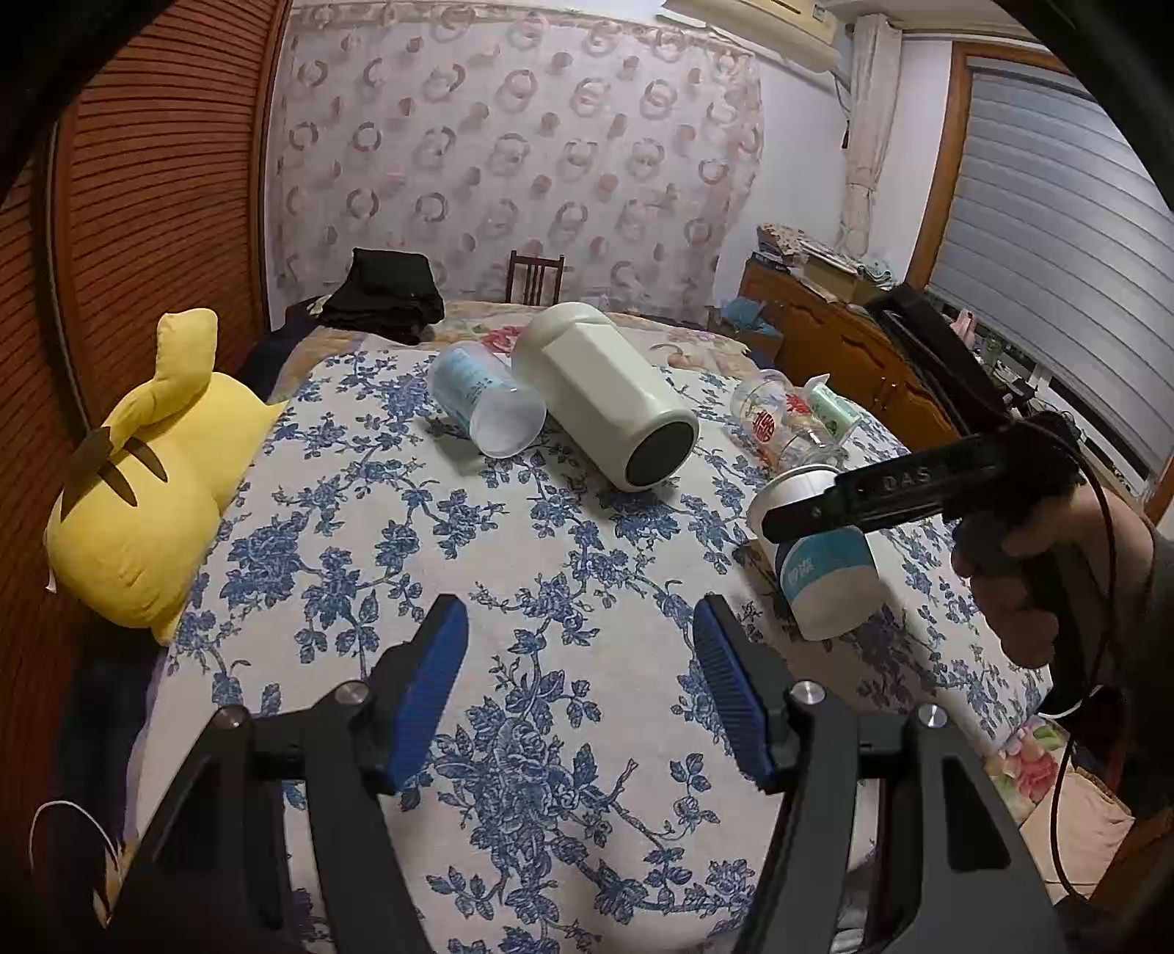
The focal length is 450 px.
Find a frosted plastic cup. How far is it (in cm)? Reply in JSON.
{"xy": [499, 412], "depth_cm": 28.5}
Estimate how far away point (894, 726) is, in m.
0.061
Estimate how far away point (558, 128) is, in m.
1.497
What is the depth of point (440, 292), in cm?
187.6
